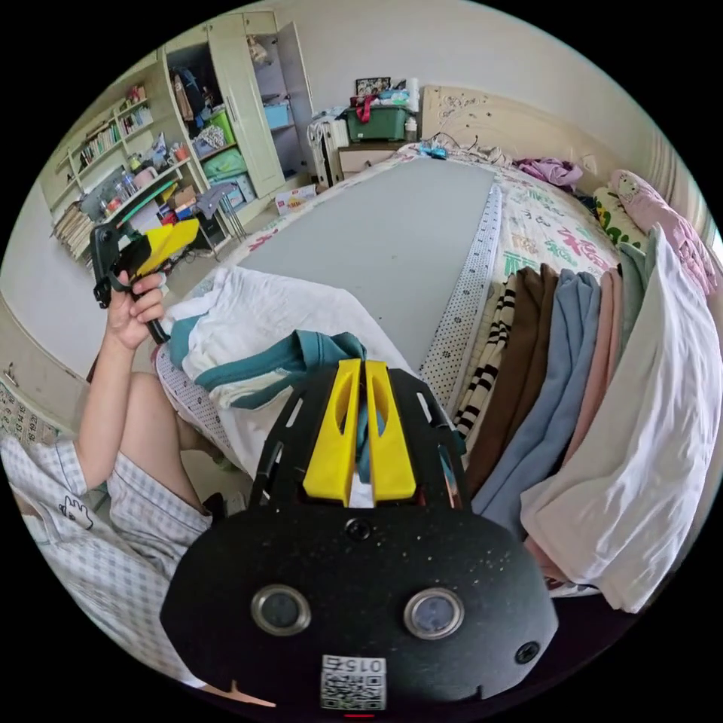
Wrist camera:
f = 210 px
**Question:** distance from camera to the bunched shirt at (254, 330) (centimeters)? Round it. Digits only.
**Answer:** 38

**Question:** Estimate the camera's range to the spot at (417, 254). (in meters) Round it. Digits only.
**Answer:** 0.44

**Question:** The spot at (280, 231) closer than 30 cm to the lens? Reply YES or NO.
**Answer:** NO.

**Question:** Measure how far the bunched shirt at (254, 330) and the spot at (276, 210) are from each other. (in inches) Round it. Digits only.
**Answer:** 110

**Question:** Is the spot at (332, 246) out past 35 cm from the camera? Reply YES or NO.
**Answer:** YES.

